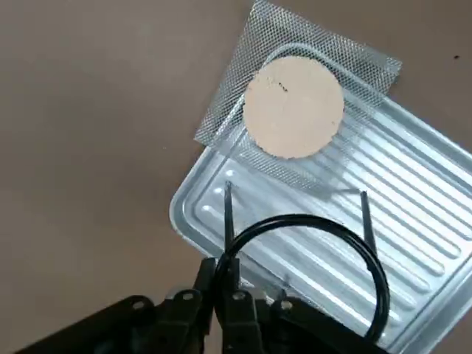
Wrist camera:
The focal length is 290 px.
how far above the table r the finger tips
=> The drop is 112 mm.
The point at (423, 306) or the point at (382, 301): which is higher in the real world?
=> The point at (382, 301) is higher.
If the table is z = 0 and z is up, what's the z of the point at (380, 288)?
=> Its height is 124 mm.
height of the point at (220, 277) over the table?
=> It's 135 mm up.
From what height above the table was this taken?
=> The camera is at 261 mm.
